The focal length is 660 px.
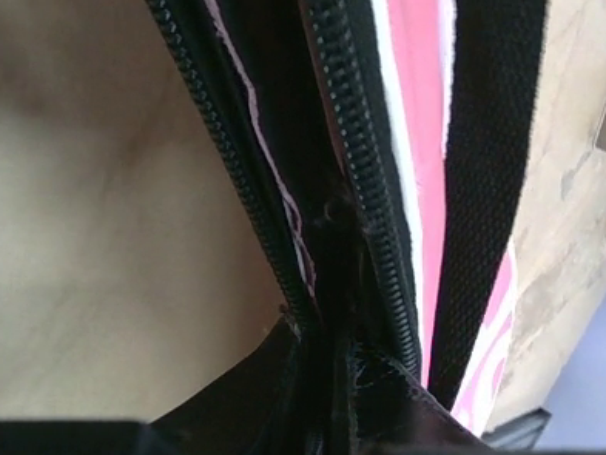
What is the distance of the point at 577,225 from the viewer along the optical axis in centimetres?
53.3

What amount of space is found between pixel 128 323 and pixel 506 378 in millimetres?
466

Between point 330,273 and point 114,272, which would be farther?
point 114,272

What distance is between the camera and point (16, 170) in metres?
0.162

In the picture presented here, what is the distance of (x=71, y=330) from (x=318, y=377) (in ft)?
0.383

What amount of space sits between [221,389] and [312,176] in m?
0.035

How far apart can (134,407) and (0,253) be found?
0.088m

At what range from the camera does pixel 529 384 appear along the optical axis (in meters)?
0.689

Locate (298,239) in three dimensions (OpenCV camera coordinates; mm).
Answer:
(0, 2, 110)

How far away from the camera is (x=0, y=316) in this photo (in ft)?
0.592

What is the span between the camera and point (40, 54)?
0.499 ft

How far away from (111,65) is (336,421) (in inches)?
4.52

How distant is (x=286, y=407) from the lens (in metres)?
0.089

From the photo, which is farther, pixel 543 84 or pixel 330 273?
pixel 543 84

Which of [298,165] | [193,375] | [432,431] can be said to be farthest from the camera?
[193,375]

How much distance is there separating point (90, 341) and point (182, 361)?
4.5 centimetres

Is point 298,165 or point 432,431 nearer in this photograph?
point 432,431

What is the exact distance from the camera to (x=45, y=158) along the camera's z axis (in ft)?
0.545

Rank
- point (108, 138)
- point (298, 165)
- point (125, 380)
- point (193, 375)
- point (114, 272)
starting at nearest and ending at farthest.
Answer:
point (298, 165)
point (108, 138)
point (114, 272)
point (125, 380)
point (193, 375)

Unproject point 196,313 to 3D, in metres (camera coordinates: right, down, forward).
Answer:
(-0.036, 0.030, 0.237)

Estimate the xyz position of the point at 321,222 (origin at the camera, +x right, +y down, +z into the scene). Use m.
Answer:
(0.003, -0.001, 0.111)

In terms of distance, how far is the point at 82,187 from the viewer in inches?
6.98

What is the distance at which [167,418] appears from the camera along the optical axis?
0.287 ft
